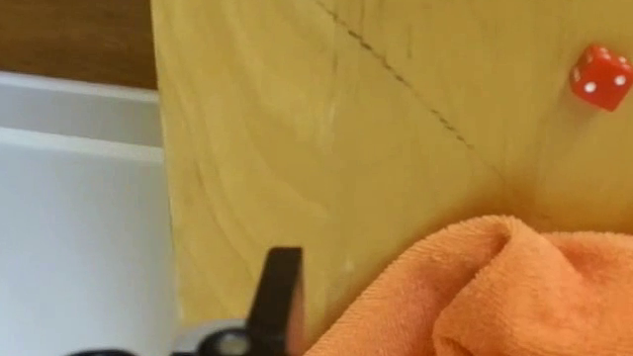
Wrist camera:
Operator: Can you measure the small red die at pixel (602, 78) to the spot at pixel (322, 145) (cm)? Answer in a sentence.
Robot: Measured in 3D, the distance from the small red die at pixel (602, 78) to the spot at pixel (322, 145) is 10 cm.
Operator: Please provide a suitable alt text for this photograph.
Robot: A wrist-camera view looks down on a wooden surface bearing an orange cloth and a red die, with part of a dark gripper visible at the bottom edge.
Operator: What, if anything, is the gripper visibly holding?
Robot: The gripper does not appear to be holding any object.
Operator: Estimate how far from the lens the spot at pixel (567, 271) is. Give it in cm. Answer in a sentence.
Robot: The picture puts the spot at pixel (567, 271) at a depth of 26 cm.
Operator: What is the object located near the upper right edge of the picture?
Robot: It is a red die with white pips.
